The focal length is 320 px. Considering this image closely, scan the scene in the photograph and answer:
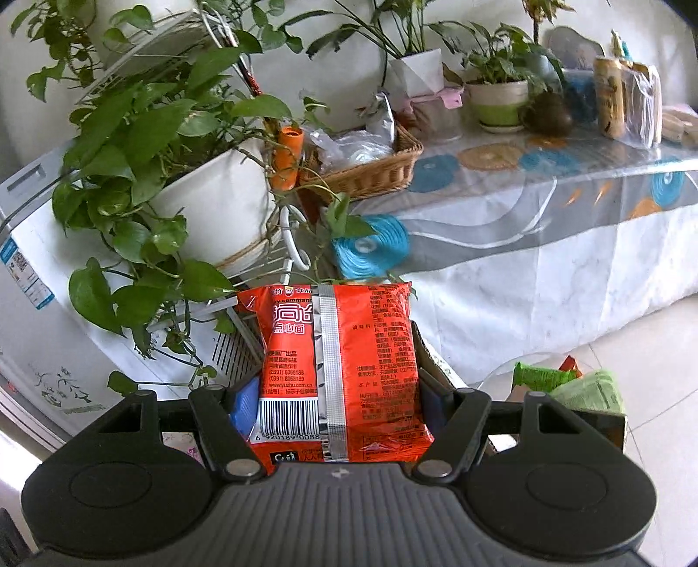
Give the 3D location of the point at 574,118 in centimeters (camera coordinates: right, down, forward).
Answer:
(46.0, -35.1, 43.4)

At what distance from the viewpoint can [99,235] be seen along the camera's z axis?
399 millimetres

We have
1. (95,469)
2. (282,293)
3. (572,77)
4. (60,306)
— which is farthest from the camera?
(572,77)

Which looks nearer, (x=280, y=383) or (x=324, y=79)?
(x=280, y=383)

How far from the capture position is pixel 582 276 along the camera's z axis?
0.453m

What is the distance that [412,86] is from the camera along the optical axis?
49.1 cm

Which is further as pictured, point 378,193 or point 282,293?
point 378,193

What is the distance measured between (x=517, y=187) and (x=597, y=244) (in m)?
0.207

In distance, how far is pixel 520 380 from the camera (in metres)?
0.464

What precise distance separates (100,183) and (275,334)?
27.8 cm

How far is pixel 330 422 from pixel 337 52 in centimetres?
67.8

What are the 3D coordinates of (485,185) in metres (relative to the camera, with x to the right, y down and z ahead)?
(0.202, -0.155, 0.395)

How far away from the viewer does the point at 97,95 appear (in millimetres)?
315

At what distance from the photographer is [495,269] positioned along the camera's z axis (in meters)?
0.451

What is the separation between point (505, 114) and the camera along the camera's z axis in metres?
0.489

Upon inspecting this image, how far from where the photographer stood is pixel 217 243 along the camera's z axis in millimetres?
363

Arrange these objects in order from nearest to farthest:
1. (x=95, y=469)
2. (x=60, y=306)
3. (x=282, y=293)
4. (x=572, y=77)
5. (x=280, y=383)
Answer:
1. (x=95, y=469)
2. (x=280, y=383)
3. (x=282, y=293)
4. (x=60, y=306)
5. (x=572, y=77)

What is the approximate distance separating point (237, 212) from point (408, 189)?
247 mm

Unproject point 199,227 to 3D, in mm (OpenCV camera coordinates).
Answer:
(-159, -81, 339)

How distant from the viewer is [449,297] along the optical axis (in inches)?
19.18

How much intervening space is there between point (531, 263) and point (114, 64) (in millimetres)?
685

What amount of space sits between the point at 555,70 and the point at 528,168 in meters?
0.302

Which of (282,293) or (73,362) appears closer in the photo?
(282,293)
